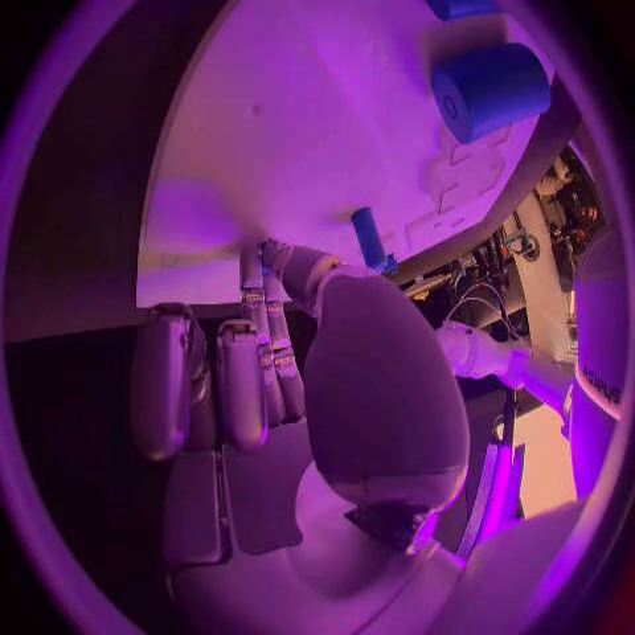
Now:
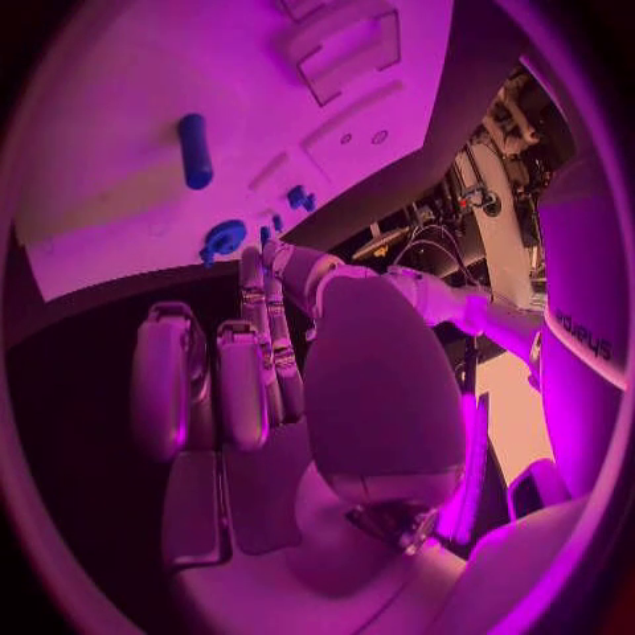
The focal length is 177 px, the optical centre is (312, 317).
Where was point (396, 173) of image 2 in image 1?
[457, 239]
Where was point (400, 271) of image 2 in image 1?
[453, 327]
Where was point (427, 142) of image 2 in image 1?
[487, 215]
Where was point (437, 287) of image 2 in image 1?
[485, 343]
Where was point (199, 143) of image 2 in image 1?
[373, 235]
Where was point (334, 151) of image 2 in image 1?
[425, 231]
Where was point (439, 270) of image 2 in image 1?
[480, 318]
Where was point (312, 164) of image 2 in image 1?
[406, 239]
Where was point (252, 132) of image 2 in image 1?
[382, 217]
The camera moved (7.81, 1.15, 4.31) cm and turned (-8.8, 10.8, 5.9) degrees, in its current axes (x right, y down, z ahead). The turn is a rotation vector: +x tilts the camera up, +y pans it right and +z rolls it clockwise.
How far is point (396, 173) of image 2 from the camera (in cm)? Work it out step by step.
In image 1: (457, 239)
Lens distortion: too large to triangulate
Depth ≈ 28.9 cm
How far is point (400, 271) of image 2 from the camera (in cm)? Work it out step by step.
In image 1: (453, 327)
Lens distortion: too large to triangulate
Depth ≈ 34.5 cm
